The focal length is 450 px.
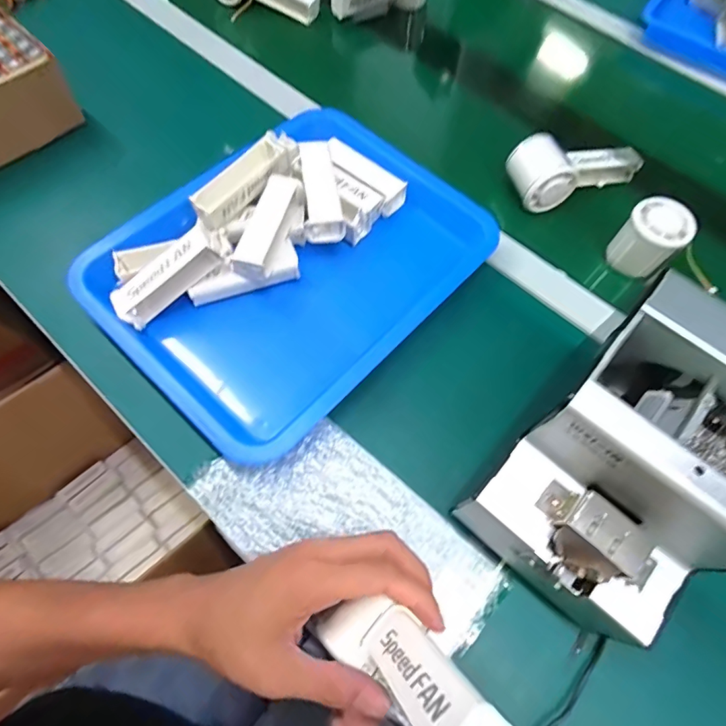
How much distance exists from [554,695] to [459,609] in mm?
79

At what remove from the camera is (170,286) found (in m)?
0.382

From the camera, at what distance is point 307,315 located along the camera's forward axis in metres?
0.476

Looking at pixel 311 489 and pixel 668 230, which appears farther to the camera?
pixel 668 230

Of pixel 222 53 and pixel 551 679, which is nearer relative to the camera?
pixel 551 679

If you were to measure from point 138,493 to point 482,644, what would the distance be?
2.890 ft

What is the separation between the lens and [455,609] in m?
0.325

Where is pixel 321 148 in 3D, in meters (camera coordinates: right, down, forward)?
(-0.041, -0.211, 0.443)

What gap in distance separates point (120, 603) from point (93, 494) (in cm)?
79.6

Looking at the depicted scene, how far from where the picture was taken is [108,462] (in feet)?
3.233

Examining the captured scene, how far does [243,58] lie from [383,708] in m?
0.972

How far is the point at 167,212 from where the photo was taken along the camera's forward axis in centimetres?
42.6

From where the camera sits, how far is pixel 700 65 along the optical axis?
651 mm

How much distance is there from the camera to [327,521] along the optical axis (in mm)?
343

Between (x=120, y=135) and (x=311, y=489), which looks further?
(x=120, y=135)

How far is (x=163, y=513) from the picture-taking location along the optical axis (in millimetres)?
961

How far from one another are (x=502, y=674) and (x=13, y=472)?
0.964 metres

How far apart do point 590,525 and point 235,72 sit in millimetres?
921

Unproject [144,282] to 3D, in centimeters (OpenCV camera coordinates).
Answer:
(-18.5, -6.9, 38.2)

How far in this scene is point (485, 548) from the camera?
346mm

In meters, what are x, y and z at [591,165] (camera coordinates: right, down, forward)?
(0.247, -0.213, 0.486)

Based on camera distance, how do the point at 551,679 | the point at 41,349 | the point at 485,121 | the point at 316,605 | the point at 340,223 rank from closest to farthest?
the point at 316,605
the point at 551,679
the point at 340,223
the point at 41,349
the point at 485,121

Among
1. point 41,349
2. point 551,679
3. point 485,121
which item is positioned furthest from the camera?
point 485,121
